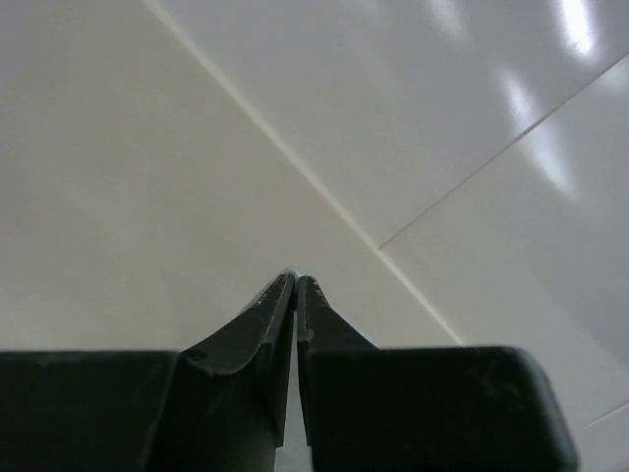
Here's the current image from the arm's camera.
Relative to the camera, the spot at pixel <360, 161> sits at a depth of 544 mm.
Relative to the camera, the spot at pixel <212, 232> sits at a depth of 552 mm.
Relative to the camera, the spot at pixel <138, 130> sits at a depth of 456 mm.
Relative to the camera, the spot at pixel <89, 157> sits at a depth of 459 mm.
Relative to the camera, the spot at pixel <303, 182> sits at a depth of 545 mm.
Relative to the camera, the spot at pixel <114, 422> sits at a depth of 30 mm.
The image puts the spot at pixel <268, 71> at a depth of 459 mm.
